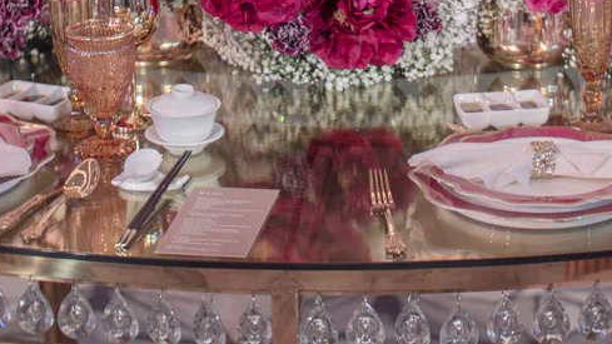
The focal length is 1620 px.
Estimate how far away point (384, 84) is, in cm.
212.3
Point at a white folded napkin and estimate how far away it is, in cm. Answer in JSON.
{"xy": [568, 160], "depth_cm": 177.3}
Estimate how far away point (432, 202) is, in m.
1.755
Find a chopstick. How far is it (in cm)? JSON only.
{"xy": [149, 207], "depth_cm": 174.7}
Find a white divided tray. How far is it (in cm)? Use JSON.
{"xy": [502, 108], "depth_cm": 198.0}
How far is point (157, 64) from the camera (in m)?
2.178
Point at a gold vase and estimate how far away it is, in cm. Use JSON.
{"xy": [520, 35], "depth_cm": 215.2}
